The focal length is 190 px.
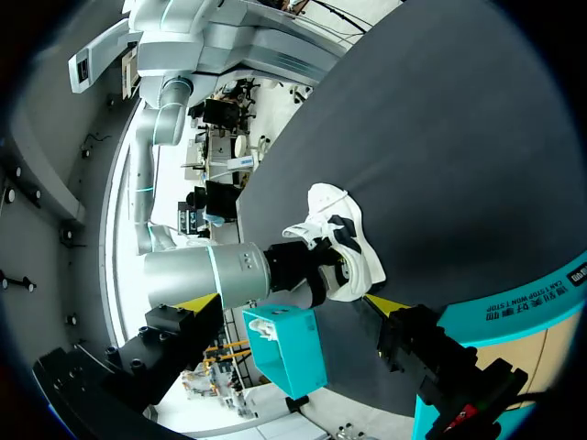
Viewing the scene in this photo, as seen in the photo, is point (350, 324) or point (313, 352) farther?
point (313, 352)

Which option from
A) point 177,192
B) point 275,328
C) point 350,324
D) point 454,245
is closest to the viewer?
point 454,245

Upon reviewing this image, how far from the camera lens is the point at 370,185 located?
1.259ft

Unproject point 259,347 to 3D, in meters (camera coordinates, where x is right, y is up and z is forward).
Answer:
(-0.152, -0.575, 0.765)

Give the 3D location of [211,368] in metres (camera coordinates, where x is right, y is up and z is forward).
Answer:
(-1.346, -2.420, 2.375)

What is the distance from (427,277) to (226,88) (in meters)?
3.935

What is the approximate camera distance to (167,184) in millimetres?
3026

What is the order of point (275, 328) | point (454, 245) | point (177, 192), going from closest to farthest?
1. point (454, 245)
2. point (275, 328)
3. point (177, 192)

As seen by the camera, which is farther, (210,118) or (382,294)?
(210,118)

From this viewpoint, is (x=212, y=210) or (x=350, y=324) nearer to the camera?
(x=350, y=324)

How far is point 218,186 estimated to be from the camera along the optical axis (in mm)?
2319

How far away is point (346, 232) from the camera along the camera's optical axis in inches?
14.92

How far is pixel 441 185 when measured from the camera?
24.9cm

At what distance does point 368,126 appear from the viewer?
1.214 feet

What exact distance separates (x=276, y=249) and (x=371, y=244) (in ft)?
0.690

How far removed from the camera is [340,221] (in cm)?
39.3

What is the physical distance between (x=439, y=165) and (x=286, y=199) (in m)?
0.517

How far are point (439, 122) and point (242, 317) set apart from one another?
3.531 metres

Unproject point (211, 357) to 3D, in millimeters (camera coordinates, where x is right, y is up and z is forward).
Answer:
(-1134, -1885, 2092)

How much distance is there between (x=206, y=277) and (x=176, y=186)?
11.880 feet

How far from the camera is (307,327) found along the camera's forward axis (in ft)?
1.764

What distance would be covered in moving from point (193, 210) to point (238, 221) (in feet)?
7.583

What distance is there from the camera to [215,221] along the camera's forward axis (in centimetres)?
242.5
